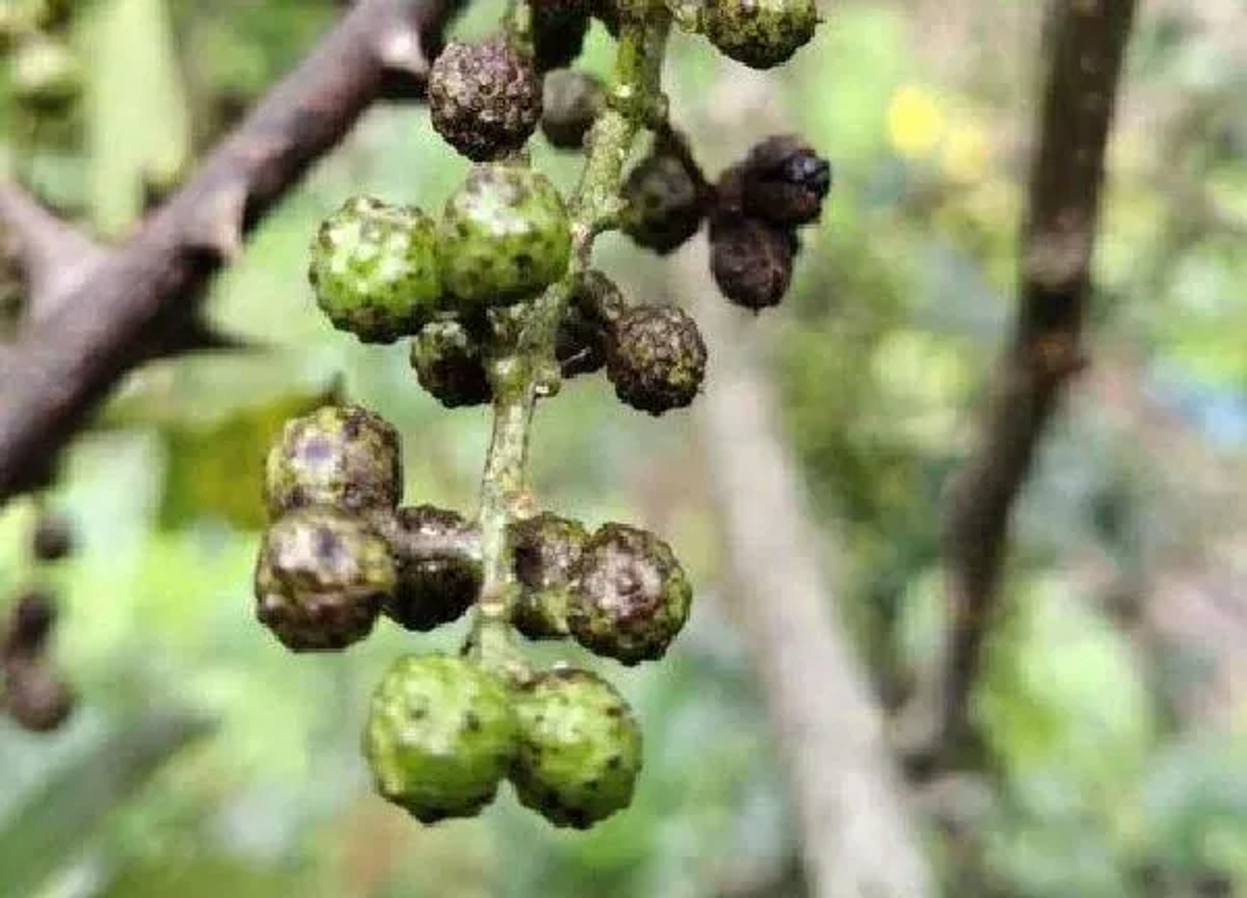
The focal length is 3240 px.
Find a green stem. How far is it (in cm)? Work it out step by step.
Position in the image: (545, 325)
Endpoints: (470, 643), (657, 13)
Size in the image = √((657 - 470)² + (643 - 13)²) = 657 px
Real size ≈ 2.1 cm
Depth = focal length · real size / size in the image = 3240 · 2.1 / 657 = 10.4 cm
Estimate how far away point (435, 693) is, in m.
0.094
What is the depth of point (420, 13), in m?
0.124
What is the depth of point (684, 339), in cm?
10.5
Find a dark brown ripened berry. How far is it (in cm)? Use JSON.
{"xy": [321, 578], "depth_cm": 9.3}
